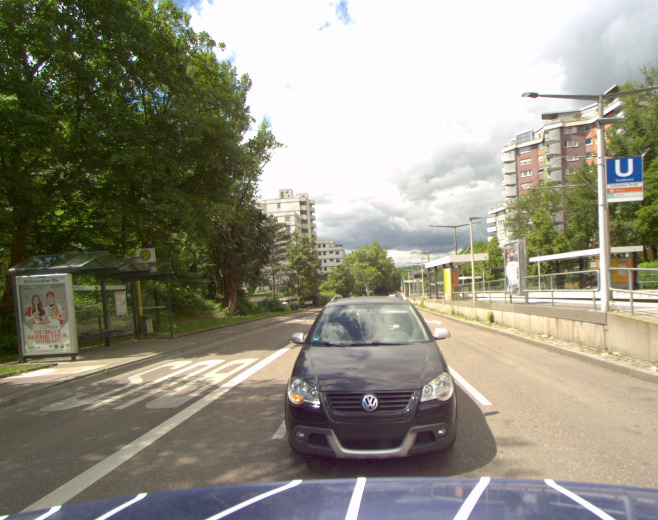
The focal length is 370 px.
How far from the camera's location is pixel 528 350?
898cm

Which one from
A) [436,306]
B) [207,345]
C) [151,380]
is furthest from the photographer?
[436,306]

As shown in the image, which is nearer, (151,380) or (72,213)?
(151,380)

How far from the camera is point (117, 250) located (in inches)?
729

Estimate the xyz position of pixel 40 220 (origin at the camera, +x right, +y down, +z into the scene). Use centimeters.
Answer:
(-970, -125, 1364)

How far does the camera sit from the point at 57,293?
379 inches

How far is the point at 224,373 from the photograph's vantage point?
27.2 ft

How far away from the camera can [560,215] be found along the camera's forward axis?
71808 millimetres

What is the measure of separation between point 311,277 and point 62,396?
39198 millimetres

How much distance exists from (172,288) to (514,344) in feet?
72.6

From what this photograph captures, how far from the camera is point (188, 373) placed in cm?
844

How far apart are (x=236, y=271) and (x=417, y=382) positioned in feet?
86.8

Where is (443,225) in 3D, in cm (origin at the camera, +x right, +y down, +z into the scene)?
(1438, -416, 4486)

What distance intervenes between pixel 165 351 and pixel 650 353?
12.1 meters

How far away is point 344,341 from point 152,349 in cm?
923

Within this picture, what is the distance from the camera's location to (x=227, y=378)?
7.63 meters

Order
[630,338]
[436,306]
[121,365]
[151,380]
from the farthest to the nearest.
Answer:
[436,306]
[121,365]
[151,380]
[630,338]

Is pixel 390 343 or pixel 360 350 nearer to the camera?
pixel 390 343

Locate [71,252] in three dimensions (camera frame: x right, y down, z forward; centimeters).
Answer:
(-1109, -23, 1718)

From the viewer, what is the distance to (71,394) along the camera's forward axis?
7000 millimetres

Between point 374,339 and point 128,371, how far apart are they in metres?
6.14

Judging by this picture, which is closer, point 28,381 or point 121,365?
point 28,381

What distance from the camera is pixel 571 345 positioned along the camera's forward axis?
817 centimetres
